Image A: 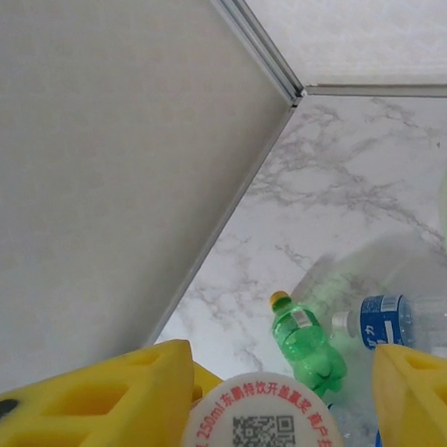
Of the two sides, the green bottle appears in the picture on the right.
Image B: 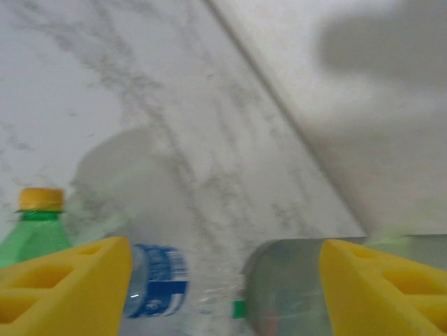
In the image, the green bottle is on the left.
